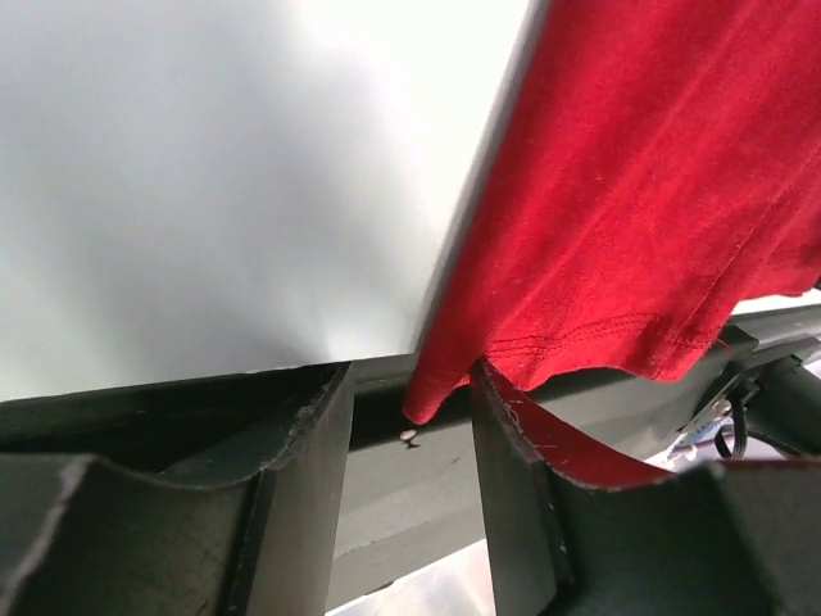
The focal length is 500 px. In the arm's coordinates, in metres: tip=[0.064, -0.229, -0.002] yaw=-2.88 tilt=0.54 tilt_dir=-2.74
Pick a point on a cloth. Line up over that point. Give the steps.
Cloth: pixel (651, 198)
Where the gripper would land: (408, 366)
Offset right in the picture ≈ 0.080 m
Offset up in the picture ≈ 0.036 m
Picture right, in the arm's axes = (cos(yaw), sin(yaw)) = (cos(-2.88), sin(-2.88)) = (-0.966, -0.259)
Picture up, in the arm's axes = (-sin(yaw), cos(yaw)) = (0.259, -0.966)
Move = offset right × picture right + offset up × picture up = 0.080 × (-0.966, -0.259) + 0.036 × (0.259, -0.966) = (-0.068, -0.055) m
Target = tip + move = (0.064, -0.229) + (-0.068, -0.055) = (-0.004, -0.284) m
Length of the move = √((-0.068)² + (-0.055)²) = 0.087 m
Lined up before the move (within 0.02 m)? 0.087 ≥ 0.02, so no
